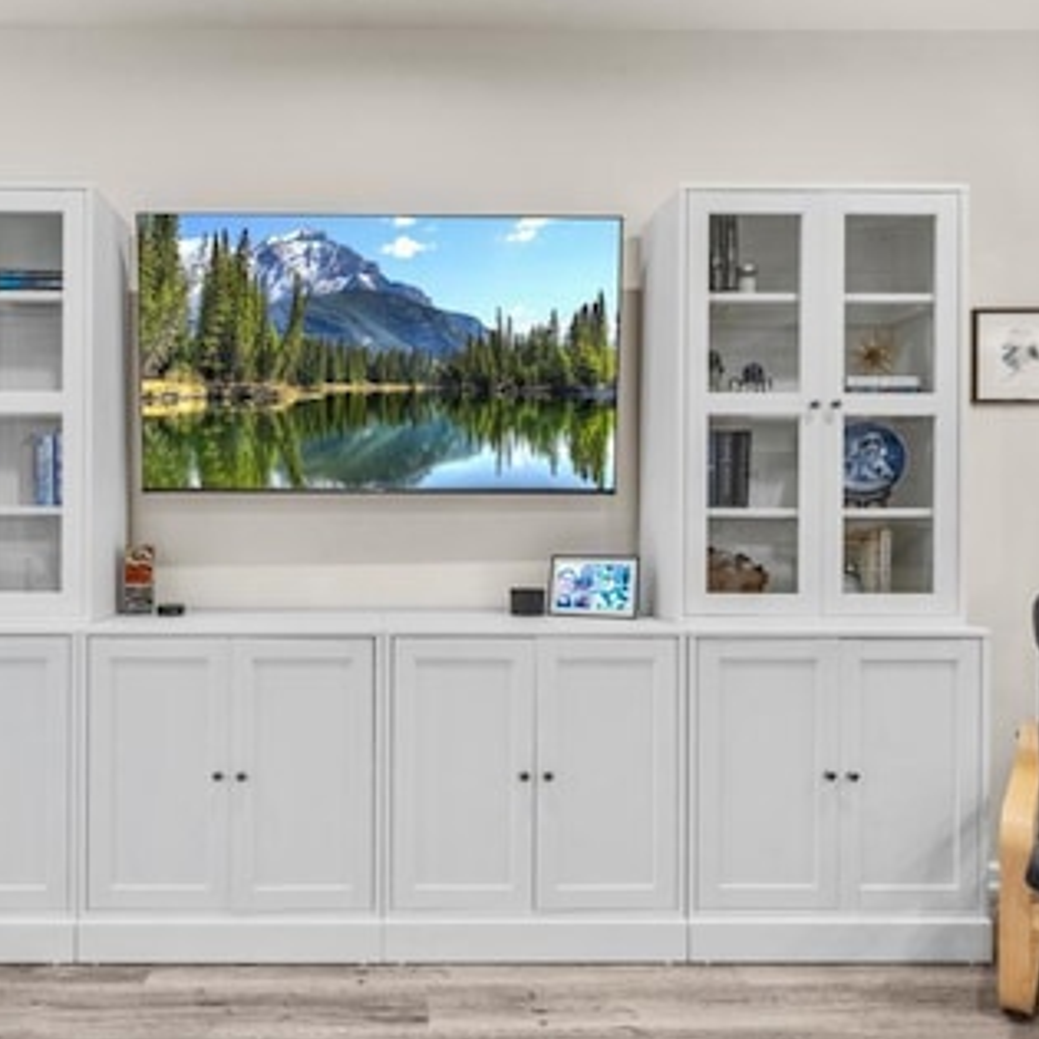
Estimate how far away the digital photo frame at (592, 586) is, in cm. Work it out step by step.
Opposite edges: (546, 588), (638, 588)
Real size: about 27.1 cm
Size in the image = 638 - 546 = 92 px
Focal length: about 1070 px
Distance from the camera = focal length * real size / size in the image = 1070 * 27.1 / 92 = 315.2 cm
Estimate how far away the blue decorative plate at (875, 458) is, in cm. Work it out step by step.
Opposite edges: (875, 420), (875, 507)
Real size: about 24.5 cm
Size in the image = 507 - 420 = 87 px
Distance from the camera = focal length * real size / size in the image = 1070 * 24.5 / 87 = 301.3 cm
